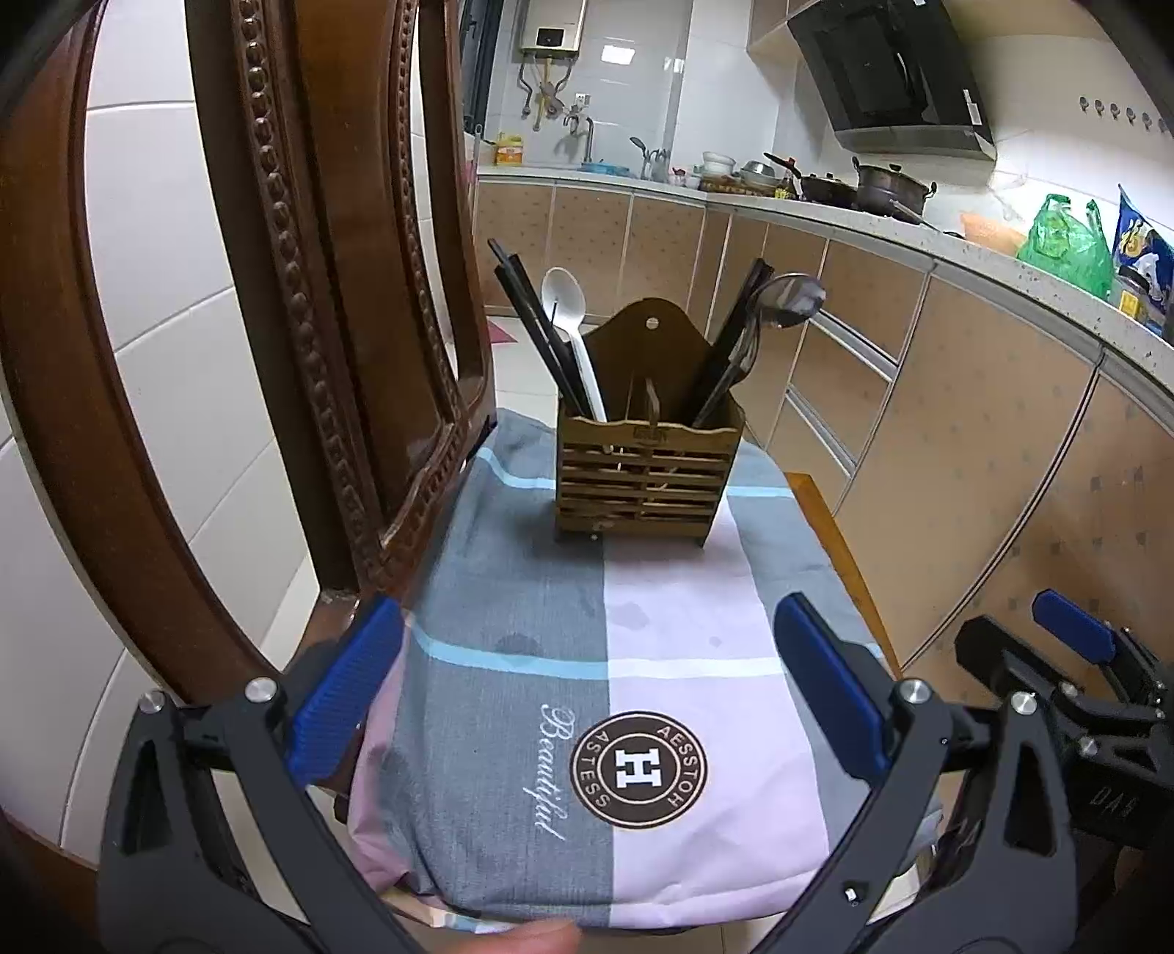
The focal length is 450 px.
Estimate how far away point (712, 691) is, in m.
0.278
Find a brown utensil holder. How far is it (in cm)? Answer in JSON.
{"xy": [642, 475], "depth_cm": 35.5}
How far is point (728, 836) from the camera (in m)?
0.187
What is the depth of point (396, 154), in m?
0.225
